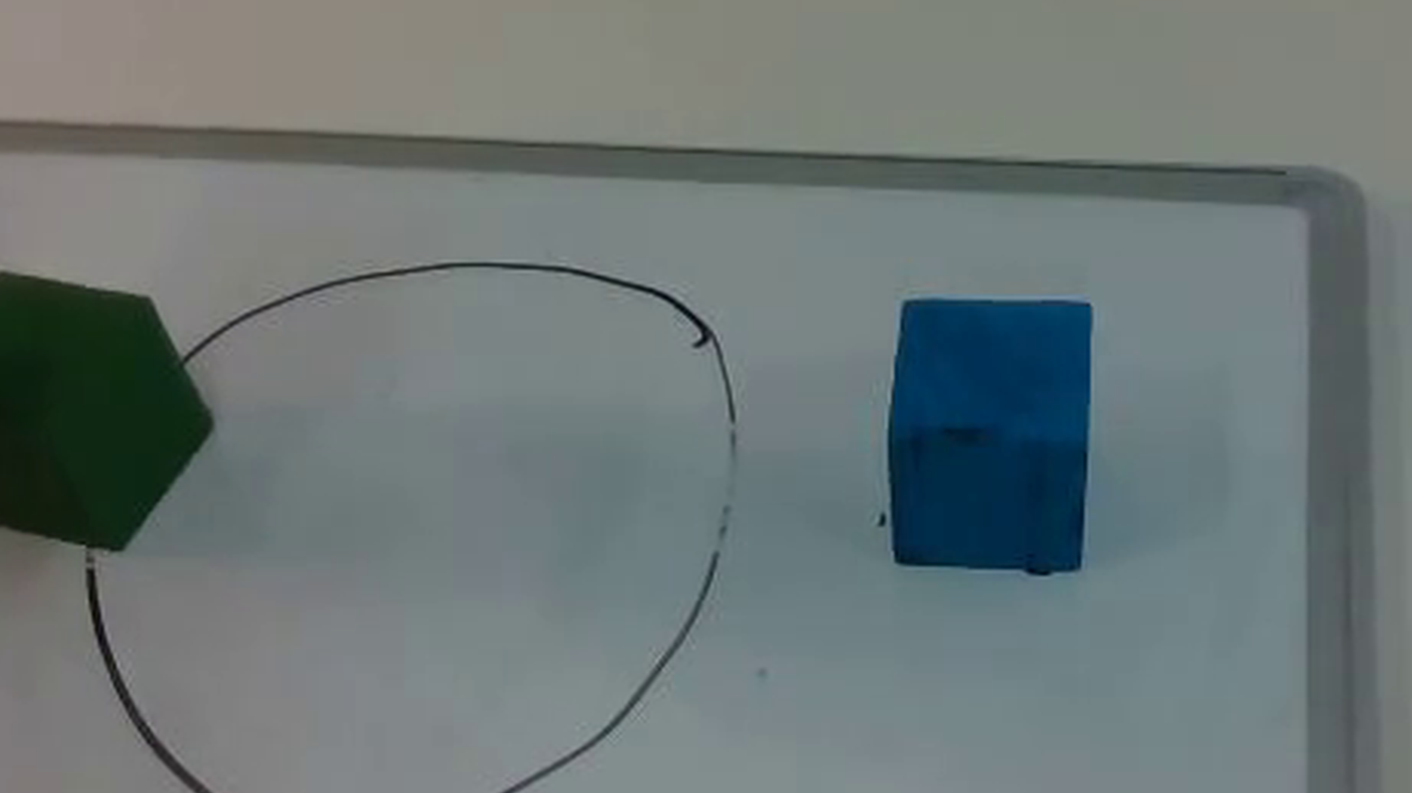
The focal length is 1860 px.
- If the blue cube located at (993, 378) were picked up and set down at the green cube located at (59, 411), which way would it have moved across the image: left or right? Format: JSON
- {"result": "left"}
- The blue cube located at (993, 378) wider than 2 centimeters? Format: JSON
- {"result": true}
